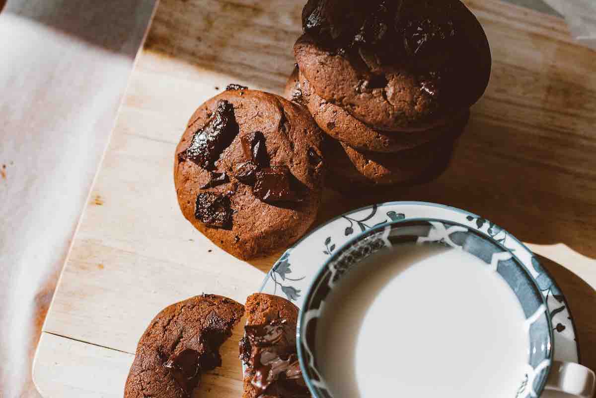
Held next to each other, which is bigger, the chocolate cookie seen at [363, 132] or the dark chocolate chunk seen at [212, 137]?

the chocolate cookie

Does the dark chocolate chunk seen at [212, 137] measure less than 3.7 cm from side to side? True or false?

true

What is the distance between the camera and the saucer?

about 40.6 cm

